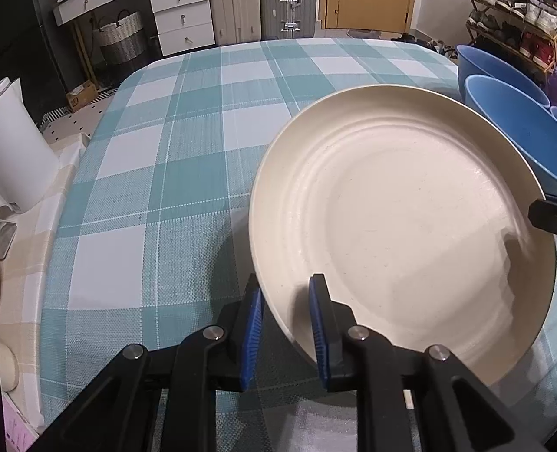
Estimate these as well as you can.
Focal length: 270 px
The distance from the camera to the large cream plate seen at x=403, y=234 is 149 mm.
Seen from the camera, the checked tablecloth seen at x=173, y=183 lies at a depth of 263 mm.
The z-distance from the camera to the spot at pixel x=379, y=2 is 1844 mm.
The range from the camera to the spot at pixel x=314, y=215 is 154 mm.
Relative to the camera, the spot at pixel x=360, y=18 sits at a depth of 2009 mm.
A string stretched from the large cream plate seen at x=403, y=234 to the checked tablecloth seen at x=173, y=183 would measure 225 mm.
